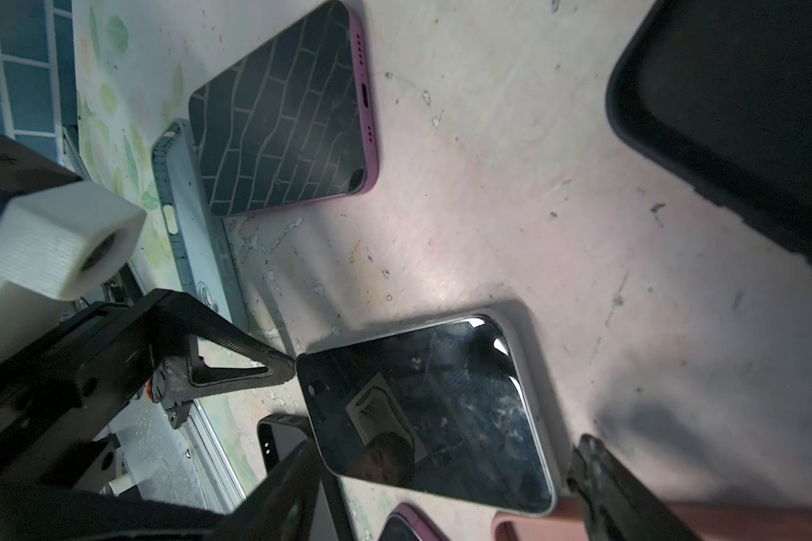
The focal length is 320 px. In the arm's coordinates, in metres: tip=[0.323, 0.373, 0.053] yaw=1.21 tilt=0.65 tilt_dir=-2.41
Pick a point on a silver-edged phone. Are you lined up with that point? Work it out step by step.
Silver-edged phone: pixel (432, 407)
Where the gripper would land, going straight down: (482, 403)
Gap right in the image ≈ -0.023 m
Gap up in the image ≈ -0.010 m
Image right, in the arm's axes = (cos(yaw), sin(yaw)) = (cos(1.21), sin(1.21)) = (0.353, 0.936)
Image up, in the arm's axes = (-sin(yaw), cos(yaw)) = (-0.936, 0.353)
Move = gap right × image right + gap up × image up = -0.023 × (0.353, 0.936) + (-0.010) × (-0.936, 0.353) = (0.001, -0.025) m
Target = tip + move = (0.323, 0.373) + (0.001, -0.025) = (0.324, 0.348) m
Length of the move = √(0.001² + (-0.025)²) = 0.025 m
Lined up (within 0.02 m)? 0.025 ≥ 0.02, so no
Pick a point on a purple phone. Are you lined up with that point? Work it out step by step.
Purple phone: pixel (286, 121)
Where the gripper would land, going straight down: (482, 403)
Gap right in the image ≈ -0.104 m
Gap up in the image ≈ 0.106 m
Image right, in the arm's axes = (cos(yaw), sin(yaw)) = (cos(1.21), sin(1.21)) = (0.353, 0.936)
Image up, in the arm's axes = (-sin(yaw), cos(yaw)) = (-0.936, 0.353)
Move = gap right × image right + gap up × image up = -0.104 × (0.353, 0.936) + 0.106 × (-0.936, 0.353) = (-0.136, -0.060) m
Target = tip + move = (0.323, 0.373) + (-0.136, -0.060) = (0.187, 0.313) m
Length of the move = √((-0.136)² + (-0.060)²) = 0.149 m
Lined up (within 0.02 m)? 0.149 ≥ 0.02, so no
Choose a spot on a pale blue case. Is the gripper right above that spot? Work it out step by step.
Pale blue case: pixel (194, 224)
Where the gripper would land, going straight down: (482, 403)
Gap right in the image ≈ -0.250 m
Gap up in the image ≈ 0.057 m
Image right, in the arm's axes = (cos(yaw), sin(yaw)) = (cos(1.21), sin(1.21)) = (0.353, 0.936)
Image up, in the arm's axes = (-sin(yaw), cos(yaw)) = (-0.936, 0.353)
Move = gap right × image right + gap up × image up = -0.250 × (0.353, 0.936) + 0.057 × (-0.936, 0.353) = (-0.142, -0.214) m
Target = tip + move = (0.323, 0.373) + (-0.142, -0.214) = (0.181, 0.159) m
Length of the move = √((-0.142)² + (-0.214)²) = 0.257 m
Lined up (within 0.02 m)? 0.257 ≥ 0.02, so no
